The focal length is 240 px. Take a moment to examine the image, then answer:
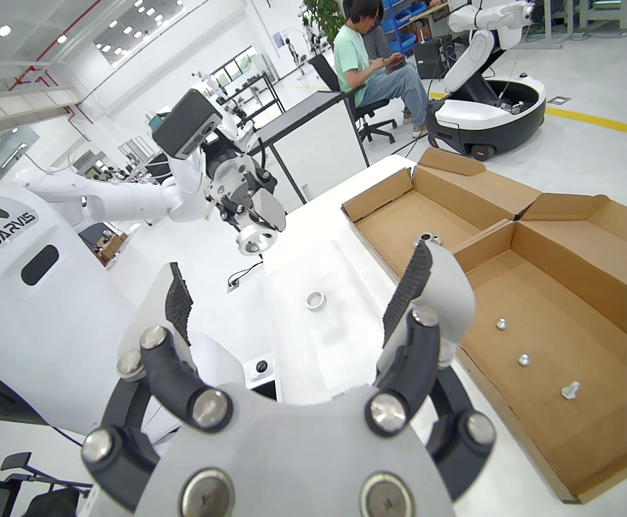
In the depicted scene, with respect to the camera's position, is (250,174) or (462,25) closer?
(250,174)

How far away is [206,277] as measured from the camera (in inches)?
90.05

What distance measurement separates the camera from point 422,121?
2.057 metres

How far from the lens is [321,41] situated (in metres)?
4.399

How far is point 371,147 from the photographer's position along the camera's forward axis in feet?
8.107

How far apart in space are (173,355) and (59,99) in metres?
7.108

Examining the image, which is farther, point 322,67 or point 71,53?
point 71,53

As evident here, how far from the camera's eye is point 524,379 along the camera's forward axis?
0.958ft

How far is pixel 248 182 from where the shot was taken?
0.294m

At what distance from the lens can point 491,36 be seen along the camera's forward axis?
3.739 ft

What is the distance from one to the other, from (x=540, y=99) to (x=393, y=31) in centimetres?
390.2

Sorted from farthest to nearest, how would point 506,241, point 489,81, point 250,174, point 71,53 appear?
point 71,53 > point 489,81 > point 506,241 > point 250,174

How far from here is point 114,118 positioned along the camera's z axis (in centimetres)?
497.0

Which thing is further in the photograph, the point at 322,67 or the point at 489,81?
the point at 322,67

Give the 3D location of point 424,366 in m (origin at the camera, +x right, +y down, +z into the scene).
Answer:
(0.037, 0.035, 0.068)

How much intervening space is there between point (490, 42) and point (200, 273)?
2808 millimetres

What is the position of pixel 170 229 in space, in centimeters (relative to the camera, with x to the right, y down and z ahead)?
(-216.6, -33.6, 392.3)

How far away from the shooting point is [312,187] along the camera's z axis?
1143 millimetres

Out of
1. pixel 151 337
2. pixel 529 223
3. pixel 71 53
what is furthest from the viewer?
pixel 71 53

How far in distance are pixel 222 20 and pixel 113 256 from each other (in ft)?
16.565

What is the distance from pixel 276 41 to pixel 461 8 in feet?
15.941

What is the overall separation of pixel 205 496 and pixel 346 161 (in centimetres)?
118.0

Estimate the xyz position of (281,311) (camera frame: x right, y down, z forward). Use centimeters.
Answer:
(-5.0, 15.7, 59.8)
